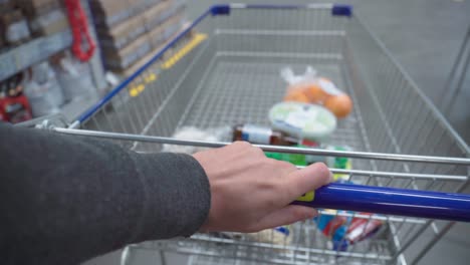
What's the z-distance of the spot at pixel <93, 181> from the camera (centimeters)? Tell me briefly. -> Looks like 41.3 cm.
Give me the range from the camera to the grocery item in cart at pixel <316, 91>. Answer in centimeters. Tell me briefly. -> About 110.5 cm.
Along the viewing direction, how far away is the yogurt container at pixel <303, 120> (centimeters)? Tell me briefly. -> About 92.4 cm from the camera.
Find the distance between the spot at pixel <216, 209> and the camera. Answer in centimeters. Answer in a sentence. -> That's 48.1 cm.
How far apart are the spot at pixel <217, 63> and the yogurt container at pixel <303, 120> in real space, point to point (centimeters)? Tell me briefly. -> About 55.7 cm apart.
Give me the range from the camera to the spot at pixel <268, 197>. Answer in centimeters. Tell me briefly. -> 48.5 cm from the camera.
